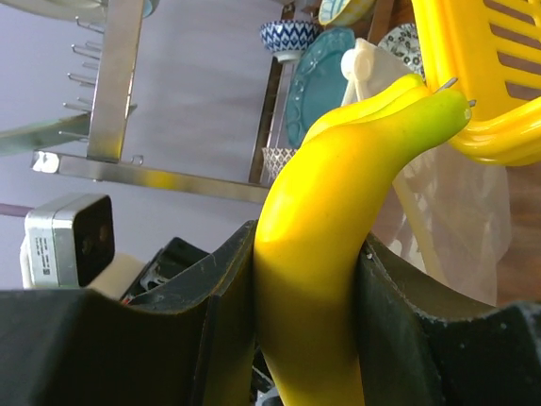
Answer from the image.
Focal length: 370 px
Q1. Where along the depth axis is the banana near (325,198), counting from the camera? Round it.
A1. 10 centimetres

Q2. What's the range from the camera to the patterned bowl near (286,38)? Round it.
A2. 62 centimetres

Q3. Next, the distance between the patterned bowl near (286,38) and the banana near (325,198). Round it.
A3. 58 centimetres

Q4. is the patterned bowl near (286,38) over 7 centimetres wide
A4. yes

